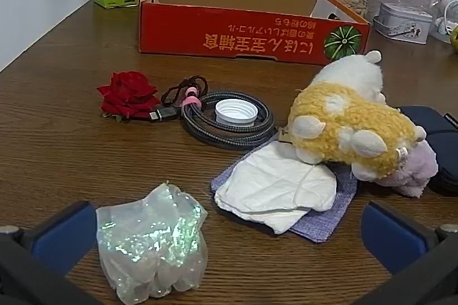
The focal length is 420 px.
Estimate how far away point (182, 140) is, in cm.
37.1
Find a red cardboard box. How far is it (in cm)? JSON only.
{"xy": [211, 18], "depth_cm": 53.7}
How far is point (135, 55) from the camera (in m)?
0.542
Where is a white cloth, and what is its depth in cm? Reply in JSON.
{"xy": [273, 189], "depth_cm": 29.3}
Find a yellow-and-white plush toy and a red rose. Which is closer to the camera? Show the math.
Yellow-and-white plush toy: pixel (341, 119), depth ≈ 30.2 cm
Red rose: pixel (128, 96), depth ≈ 38.0 cm
Comparison: 30.2 < 38.0
Closer to the camera: yellow-and-white plush toy
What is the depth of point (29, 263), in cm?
7.6
